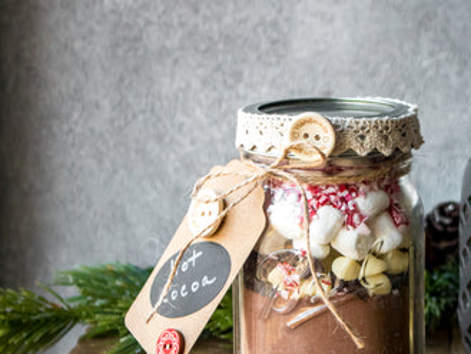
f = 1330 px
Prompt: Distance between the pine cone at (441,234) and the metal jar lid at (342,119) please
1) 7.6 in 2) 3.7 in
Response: 1

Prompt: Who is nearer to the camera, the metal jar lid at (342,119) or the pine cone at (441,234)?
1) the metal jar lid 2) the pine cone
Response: 1

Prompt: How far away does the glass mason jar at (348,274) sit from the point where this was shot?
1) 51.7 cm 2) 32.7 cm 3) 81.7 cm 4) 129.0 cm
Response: 1

